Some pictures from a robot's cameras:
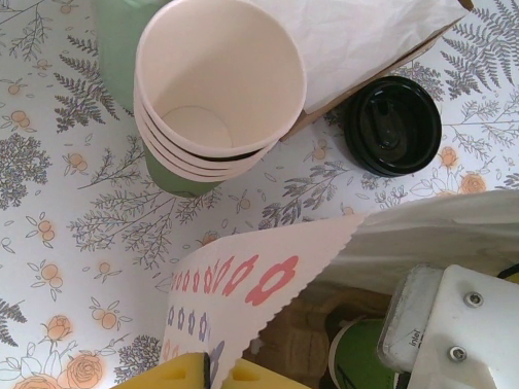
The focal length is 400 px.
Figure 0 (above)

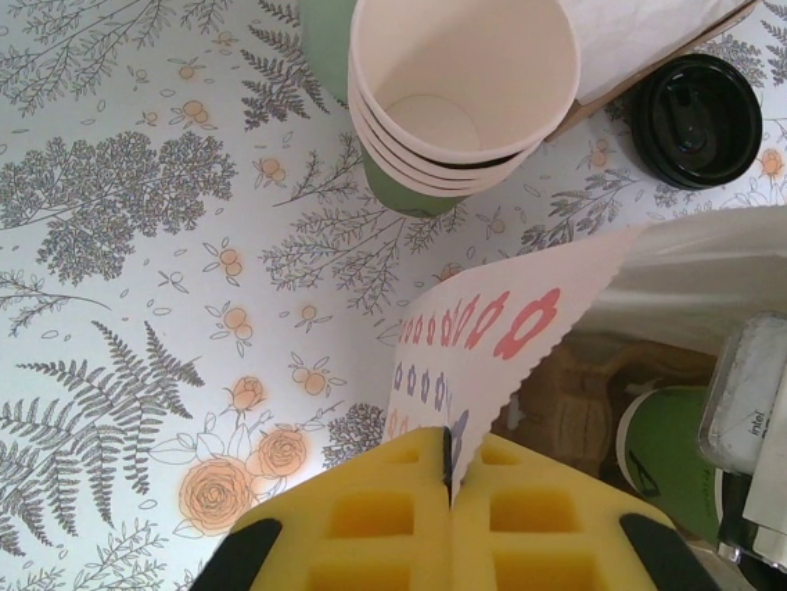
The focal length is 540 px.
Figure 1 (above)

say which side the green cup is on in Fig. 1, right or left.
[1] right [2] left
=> 1
